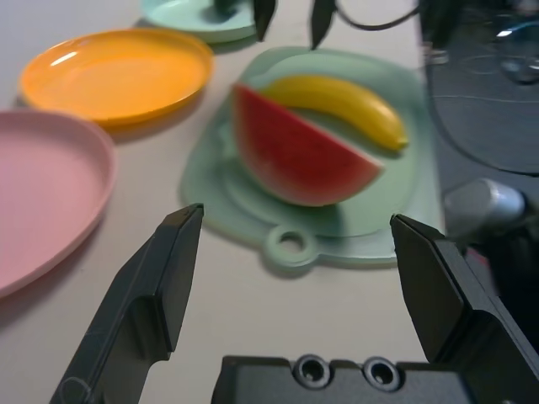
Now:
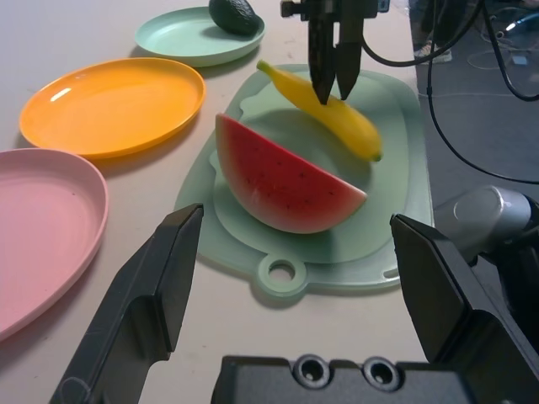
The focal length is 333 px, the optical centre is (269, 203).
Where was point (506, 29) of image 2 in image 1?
[498, 36]
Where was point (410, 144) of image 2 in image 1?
[416, 130]
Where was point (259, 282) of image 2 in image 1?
[268, 252]
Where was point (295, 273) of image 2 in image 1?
[305, 244]
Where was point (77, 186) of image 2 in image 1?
[81, 150]
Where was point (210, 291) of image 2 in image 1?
[218, 260]
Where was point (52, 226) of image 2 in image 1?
[54, 190]
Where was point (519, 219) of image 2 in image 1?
[513, 211]
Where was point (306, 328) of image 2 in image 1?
[315, 298]
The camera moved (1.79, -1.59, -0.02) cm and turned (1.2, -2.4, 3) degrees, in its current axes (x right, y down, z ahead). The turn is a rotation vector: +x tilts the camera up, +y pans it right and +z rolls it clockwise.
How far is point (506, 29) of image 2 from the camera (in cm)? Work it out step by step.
In image 1: (498, 36)
Lens distortion: small
Corrected for the turn = (498, 36) rotated by (-1.2, 2.4, -3) degrees = (507, 28)
Disparity in x = 507 - 506 = 1 px, too small to triangulate
Estimated depth ~ 218.4 cm
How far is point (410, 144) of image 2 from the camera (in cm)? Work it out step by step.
In image 1: (416, 130)
Lens distortion: small
Corrected for the turn = (416, 130) rotated by (-1.2, 2.4, -3) degrees = (428, 128)
Disparity in x = 428 - 410 = 18 px
Pixels from centre = 428 - 269 = 159 px
Depth = (focal length * move right - pixels from centre * move ahead) / disparity = (333 * 1.79 - 159 * (-0.02)) / 18 = (596.07 - (-3.18)) / 18 = 599.25 / 18 = 33.3 cm
